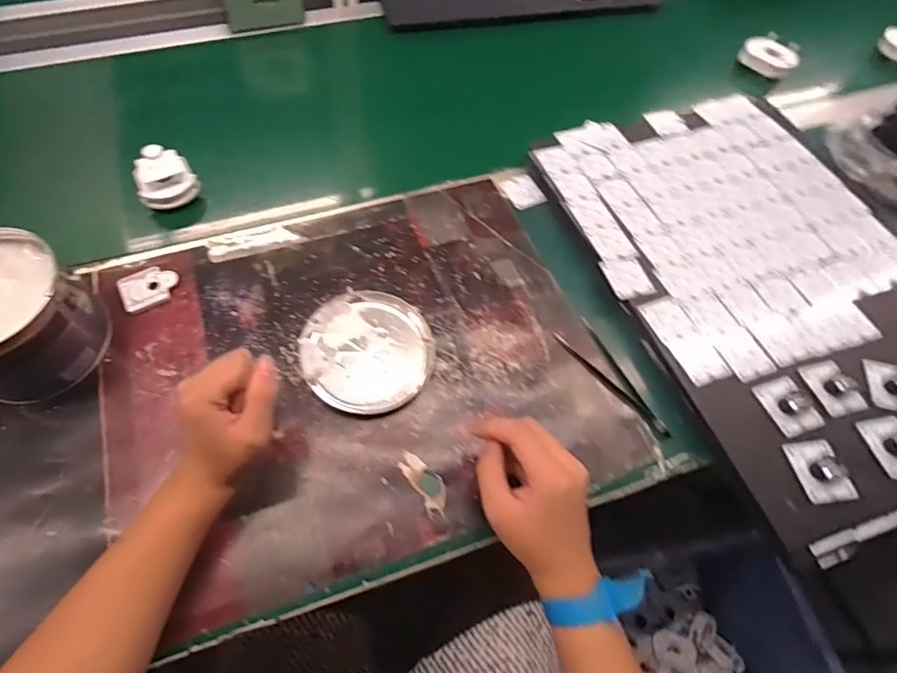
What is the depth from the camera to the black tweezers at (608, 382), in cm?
48.7
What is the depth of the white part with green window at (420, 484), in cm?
43.4
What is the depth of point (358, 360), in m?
0.486
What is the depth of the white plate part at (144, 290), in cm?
52.3
